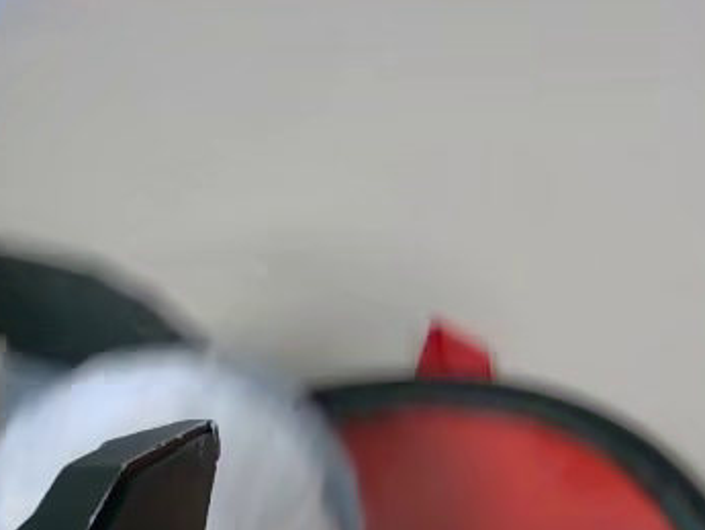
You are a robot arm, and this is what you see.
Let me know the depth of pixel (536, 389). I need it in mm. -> Approximately 221mm.
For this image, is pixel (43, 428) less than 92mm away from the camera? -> no
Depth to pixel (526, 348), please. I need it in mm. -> Around 235mm.
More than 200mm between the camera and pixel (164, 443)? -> no
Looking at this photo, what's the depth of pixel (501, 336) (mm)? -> Maybe 242mm.
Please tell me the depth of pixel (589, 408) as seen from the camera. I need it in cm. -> Somewhere near 21.1cm.
